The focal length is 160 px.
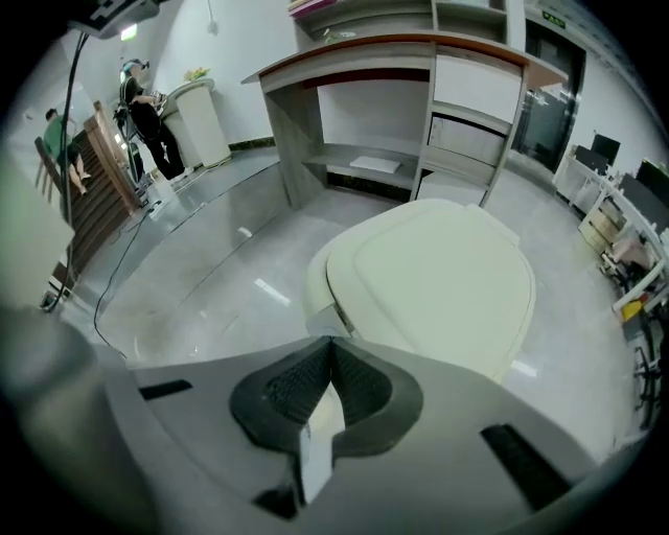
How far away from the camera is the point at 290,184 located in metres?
0.807

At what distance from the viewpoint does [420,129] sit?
0.560 m

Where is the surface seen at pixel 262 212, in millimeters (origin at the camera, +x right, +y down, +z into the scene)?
(-402, -278, 816)

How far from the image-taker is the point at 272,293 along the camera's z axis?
1.980ft

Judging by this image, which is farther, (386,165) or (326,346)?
(386,165)

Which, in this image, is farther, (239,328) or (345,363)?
(239,328)

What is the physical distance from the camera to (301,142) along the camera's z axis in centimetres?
71.6

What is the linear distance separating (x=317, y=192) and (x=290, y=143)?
39.6cm

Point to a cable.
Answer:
(119,265)

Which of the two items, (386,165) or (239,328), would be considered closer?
(239,328)

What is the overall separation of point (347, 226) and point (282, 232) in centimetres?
35.0

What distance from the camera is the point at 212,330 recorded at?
51.0 centimetres

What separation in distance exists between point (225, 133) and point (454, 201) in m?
2.239

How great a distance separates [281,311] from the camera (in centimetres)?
55.3

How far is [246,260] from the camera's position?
71.8 cm

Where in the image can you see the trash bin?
(429, 281)

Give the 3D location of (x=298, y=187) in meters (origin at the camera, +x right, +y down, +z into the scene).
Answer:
(-0.215, -0.441, 0.867)

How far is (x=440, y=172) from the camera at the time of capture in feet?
1.212

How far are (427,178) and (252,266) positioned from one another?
2.573 ft
